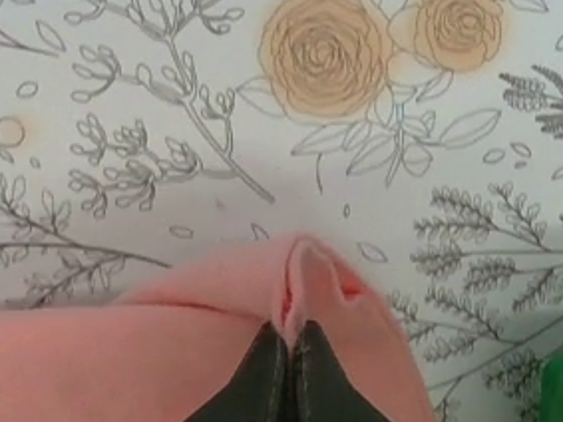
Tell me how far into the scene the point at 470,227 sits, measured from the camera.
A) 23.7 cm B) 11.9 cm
A) 23.7 cm
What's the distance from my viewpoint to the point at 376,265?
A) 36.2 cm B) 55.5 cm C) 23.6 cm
C) 23.6 cm
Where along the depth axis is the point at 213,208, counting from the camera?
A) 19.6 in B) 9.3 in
B) 9.3 in
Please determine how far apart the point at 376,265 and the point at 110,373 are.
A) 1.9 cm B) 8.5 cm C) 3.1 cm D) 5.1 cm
B) 8.5 cm
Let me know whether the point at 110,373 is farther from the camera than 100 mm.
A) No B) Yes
B) Yes
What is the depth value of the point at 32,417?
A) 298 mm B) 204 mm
B) 204 mm
